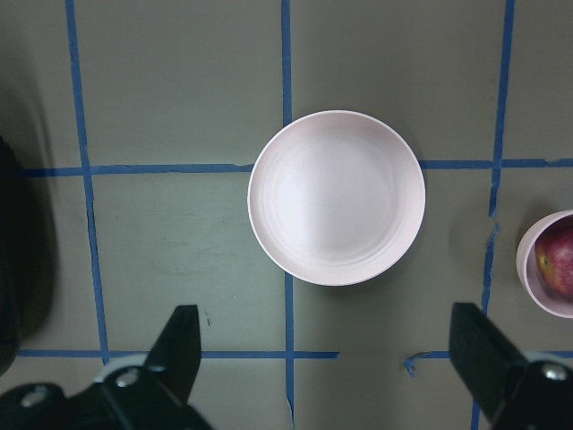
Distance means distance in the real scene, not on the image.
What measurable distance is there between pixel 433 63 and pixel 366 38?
0.079 meters

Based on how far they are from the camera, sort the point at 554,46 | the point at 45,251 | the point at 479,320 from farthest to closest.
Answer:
the point at 45,251 > the point at 554,46 > the point at 479,320

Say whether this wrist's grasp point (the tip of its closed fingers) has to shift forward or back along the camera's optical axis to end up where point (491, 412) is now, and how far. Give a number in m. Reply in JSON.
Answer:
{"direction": "back", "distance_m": 0.048}

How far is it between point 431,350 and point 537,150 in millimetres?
269

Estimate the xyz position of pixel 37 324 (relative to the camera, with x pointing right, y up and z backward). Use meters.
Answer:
(-0.328, -0.142, -0.533)

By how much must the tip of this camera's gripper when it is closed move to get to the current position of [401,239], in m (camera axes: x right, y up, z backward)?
(0.111, 0.009, -0.317)

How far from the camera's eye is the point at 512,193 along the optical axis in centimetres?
48.3

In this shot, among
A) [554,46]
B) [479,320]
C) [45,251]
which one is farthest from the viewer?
[45,251]

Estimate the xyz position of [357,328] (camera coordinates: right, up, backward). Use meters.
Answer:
(0.079, -0.143, -0.519)

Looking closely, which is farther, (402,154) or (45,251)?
(45,251)

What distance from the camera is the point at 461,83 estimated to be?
0.463m

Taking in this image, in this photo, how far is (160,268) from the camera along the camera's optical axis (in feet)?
1.686

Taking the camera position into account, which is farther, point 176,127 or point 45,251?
point 45,251

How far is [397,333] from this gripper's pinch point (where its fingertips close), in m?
0.394

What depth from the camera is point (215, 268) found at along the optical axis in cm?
51.2

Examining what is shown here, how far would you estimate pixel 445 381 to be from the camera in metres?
0.528

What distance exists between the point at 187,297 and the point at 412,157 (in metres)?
0.315

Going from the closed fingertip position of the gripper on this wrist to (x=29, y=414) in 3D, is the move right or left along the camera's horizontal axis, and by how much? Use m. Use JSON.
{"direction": "left", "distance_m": 0.067}

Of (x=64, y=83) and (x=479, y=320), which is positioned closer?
(x=479, y=320)

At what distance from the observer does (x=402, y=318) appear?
0.515 meters

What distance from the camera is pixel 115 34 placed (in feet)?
1.524

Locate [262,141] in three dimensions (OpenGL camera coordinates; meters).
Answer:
(-0.036, 0.082, -0.482)

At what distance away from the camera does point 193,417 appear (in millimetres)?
80

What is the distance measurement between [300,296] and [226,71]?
0.278 m

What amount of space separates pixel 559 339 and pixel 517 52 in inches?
13.72

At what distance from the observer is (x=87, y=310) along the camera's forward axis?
0.527 m

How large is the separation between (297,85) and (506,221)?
0.949ft
